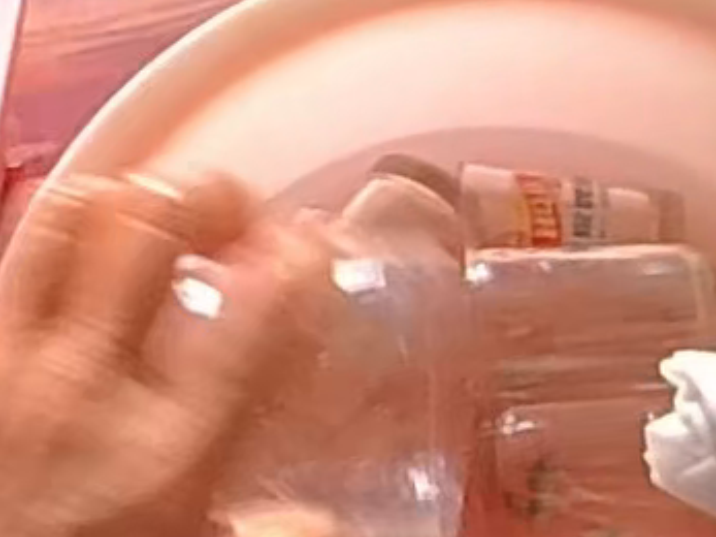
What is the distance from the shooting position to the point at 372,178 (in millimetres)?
475

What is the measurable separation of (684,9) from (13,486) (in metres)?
0.300

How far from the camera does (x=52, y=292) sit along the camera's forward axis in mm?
253

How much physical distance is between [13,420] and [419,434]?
0.233 metres

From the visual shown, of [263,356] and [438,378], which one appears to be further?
[438,378]

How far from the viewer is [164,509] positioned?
24.0 centimetres

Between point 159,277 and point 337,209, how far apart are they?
0.715 feet

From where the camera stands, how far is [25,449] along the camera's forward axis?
9.52 inches

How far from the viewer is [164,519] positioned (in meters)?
0.241

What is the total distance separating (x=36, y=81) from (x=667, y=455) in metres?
0.327

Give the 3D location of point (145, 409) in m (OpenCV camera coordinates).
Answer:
(-0.040, 0.026, 0.242)

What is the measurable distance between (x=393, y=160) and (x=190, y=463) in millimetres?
254

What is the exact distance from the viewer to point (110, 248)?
0.253 metres

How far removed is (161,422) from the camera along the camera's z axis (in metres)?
0.241

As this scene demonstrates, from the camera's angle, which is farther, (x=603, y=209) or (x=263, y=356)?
(x=603, y=209)

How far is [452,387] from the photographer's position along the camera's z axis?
0.461 m

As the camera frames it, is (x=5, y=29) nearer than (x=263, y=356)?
No

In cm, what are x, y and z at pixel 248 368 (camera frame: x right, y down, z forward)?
(-2.1, 1.9, 24.8)

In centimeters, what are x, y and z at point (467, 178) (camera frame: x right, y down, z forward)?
(3.9, -3.2, 47.6)

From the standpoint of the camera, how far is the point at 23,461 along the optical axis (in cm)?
24.1
